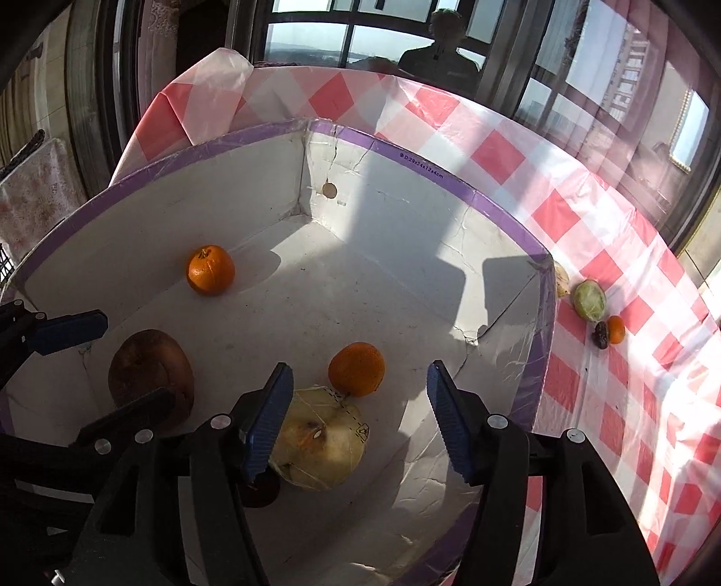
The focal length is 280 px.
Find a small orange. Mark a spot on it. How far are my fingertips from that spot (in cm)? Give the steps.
Where the fingertips would meet: pixel (364, 376), depth ≈ 12.9 cm
Small orange: pixel (357, 368), depth ≈ 17.0 cm
Ahead = object depth - fingertip depth = 17.0 - 12.9 = 4.1 cm
Right of the fingertips ≈ -0.4 cm
Down from the fingertips ≈ 0.7 cm
Straight-line distance = √(ahead² + right² + down²) = √(4.1² + (-0.4)² + 0.7²) = 4.2 cm
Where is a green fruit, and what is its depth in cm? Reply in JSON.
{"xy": [589, 300], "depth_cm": 28.4}
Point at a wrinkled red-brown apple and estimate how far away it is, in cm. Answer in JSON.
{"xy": [151, 374], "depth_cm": 12.2}
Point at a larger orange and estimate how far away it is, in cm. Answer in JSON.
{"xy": [211, 271], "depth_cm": 19.9}
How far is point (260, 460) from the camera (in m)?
0.073
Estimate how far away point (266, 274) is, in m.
0.246
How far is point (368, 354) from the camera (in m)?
0.176
